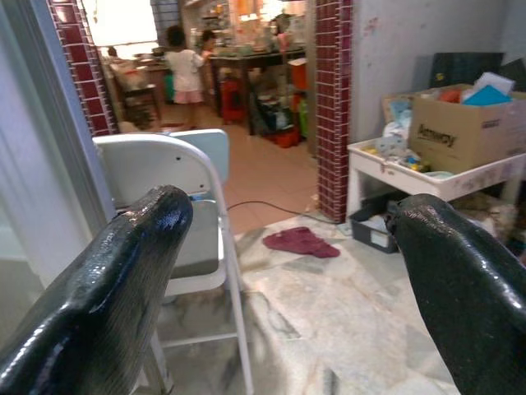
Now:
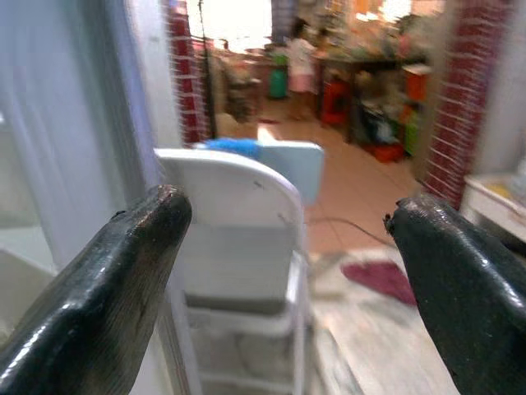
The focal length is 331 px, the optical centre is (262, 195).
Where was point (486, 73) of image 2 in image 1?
[347, 60]
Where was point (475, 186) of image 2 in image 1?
[353, 150]
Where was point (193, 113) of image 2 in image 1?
[102, 116]
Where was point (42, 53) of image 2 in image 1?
out of view
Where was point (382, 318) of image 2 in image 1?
[302, 271]
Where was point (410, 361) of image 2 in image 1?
[328, 298]
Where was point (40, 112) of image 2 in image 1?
out of view
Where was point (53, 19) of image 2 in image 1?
out of view
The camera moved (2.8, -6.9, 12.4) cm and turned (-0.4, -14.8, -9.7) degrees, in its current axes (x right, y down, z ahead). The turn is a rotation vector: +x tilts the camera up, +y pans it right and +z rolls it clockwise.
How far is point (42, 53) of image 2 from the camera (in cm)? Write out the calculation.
Same point in image 1: out of view, so can't triangulate
Depth ≈ 30.0 cm
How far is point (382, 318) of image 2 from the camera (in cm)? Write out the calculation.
Same point in image 1: (302, 271)
Lens distortion: small
With the camera's turn undone = (302, 271) rotated by (0.4, 14.8, 9.7) degrees = (379, 287)
Shift in y = 287 − 318 = -31 px
Pixels from centre = 287 − 195 = 92 px
Depth = (focal length × move down − pixels from centre × move ahead) / shift = (331 × (-6.9) − 92 × 12.4) / (-31) = (-2283.9 − 1140.8) / (-31) = -3424.7 / (-31) = 110.5 cm
